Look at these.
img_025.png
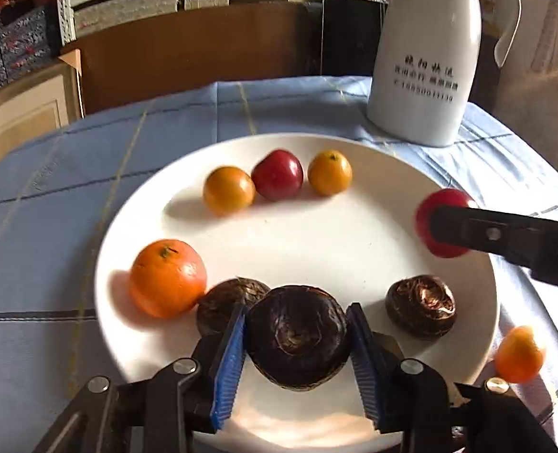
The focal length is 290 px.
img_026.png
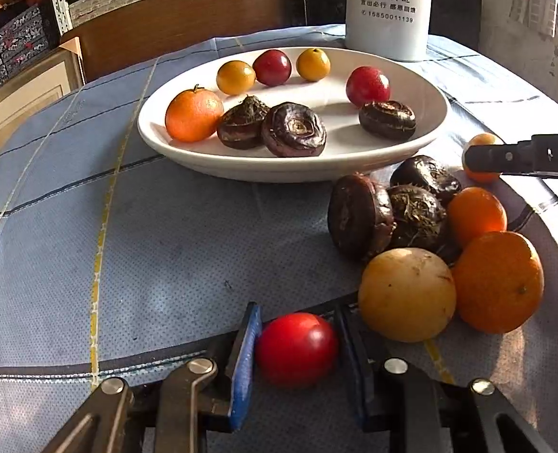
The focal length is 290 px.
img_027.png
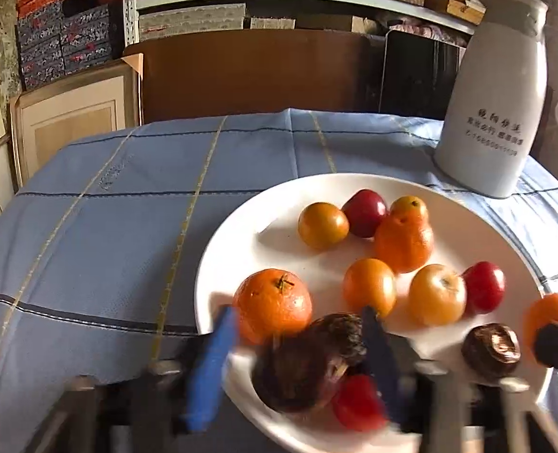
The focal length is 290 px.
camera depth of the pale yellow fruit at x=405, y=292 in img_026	3.9 inches.
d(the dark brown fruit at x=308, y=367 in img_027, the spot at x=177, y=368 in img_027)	2.6 inches.
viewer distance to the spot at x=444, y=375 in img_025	4.6 inches.
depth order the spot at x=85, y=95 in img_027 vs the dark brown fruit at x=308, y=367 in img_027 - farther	The spot at x=85, y=95 in img_027.
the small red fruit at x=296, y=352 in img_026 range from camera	3.6 inches.
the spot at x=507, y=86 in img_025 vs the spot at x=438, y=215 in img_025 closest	The spot at x=438, y=215 in img_025.
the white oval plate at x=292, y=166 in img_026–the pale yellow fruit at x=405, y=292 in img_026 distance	3.0 inches.
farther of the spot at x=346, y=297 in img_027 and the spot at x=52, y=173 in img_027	The spot at x=52, y=173 in img_027.
